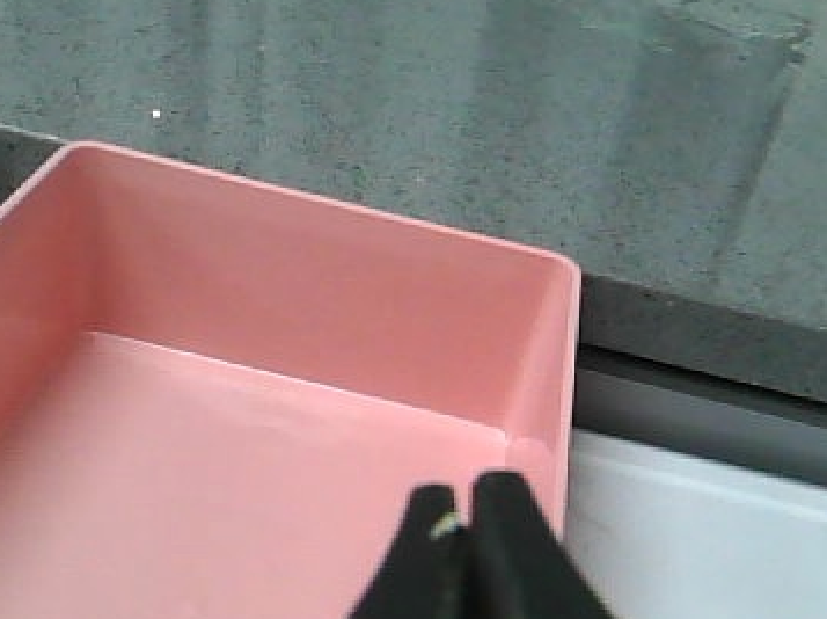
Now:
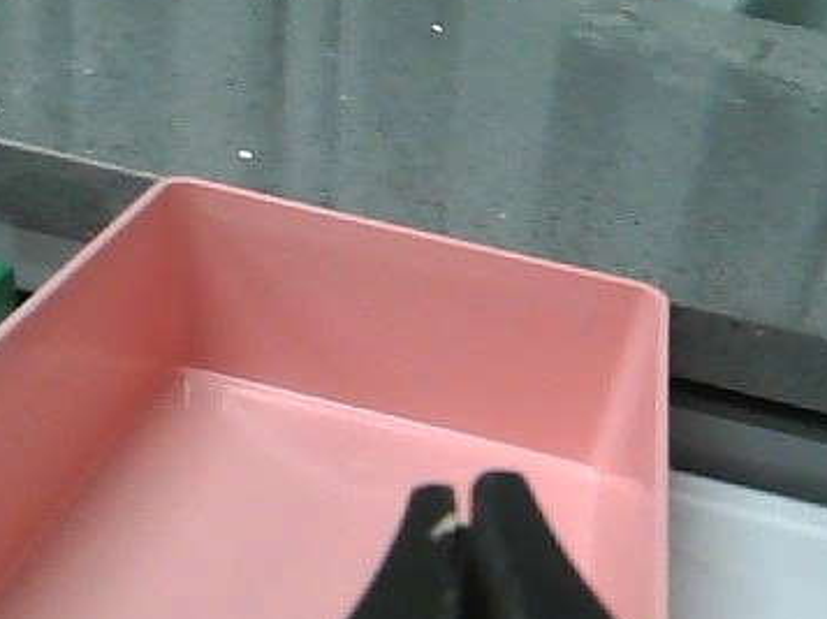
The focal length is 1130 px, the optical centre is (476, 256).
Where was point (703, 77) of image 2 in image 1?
[631, 23]
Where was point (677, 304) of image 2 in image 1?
[589, 274]
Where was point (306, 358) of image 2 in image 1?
[219, 323]
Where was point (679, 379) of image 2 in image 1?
[589, 345]
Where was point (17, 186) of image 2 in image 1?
out of view
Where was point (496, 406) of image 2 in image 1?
[410, 372]
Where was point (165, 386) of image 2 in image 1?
[73, 351]
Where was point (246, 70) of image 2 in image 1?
[160, 17]
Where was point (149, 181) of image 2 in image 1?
[53, 145]
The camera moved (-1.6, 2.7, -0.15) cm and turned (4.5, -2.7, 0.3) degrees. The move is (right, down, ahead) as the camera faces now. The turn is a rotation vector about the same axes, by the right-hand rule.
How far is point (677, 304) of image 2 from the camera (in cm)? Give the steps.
In image 1: (589, 274)
Lens distortion: small
Without the rotation = (589, 274) rotated by (-4.5, 2.7, -0.3) degrees = (644, 363)
Shift in y = 363 − 304 = 59 px
Pixels from centre = 363 − 256 = 107 px
Depth = (focal length × move down − pixels from centre × move ahead) / shift = (1130 × 2.7 − 107 × (-0.15)) / 59 = (3051 − (-16.05)) / 59 = 3067.05 / 59 = 52.0 cm
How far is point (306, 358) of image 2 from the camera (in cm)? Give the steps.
In image 1: (219, 323)
Lens distortion: small
Without the rotation = (219, 323) rotated by (-4.5, 2.7, -0.3) degrees = (273, 413)
Shift in y = 413 − 358 = 55 px
Pixels from centre = 413 − 256 = 157 px
Depth = (focal length × move down − pixels from centre × move ahead) / shift = (1130 × 2.7 − 157 × (-0.15)) / 55 = (3051 − (-23.55)) / 55 = 3074.55 / 55 = 55.9 cm
